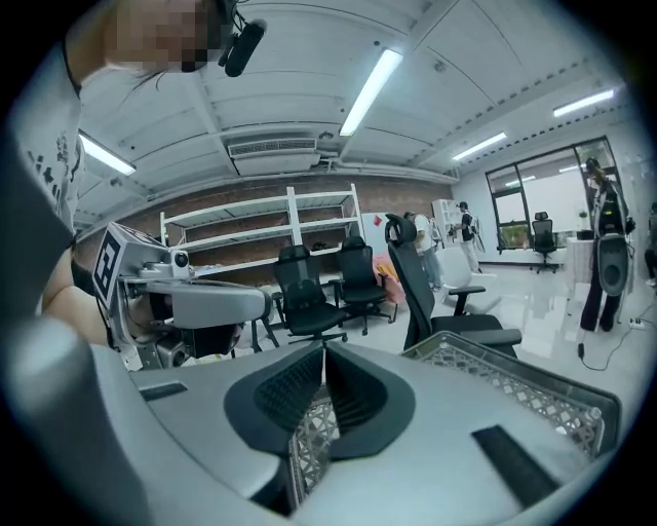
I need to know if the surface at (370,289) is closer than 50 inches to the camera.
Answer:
no
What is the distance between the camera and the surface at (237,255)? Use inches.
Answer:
~83.7 inches
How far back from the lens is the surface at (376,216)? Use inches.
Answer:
~85.8 inches
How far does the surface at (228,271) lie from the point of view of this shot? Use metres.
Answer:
~2.084 metres
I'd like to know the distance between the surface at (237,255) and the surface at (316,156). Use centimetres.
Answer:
~185.7 centimetres
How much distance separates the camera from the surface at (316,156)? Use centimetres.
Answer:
~194.9 centimetres
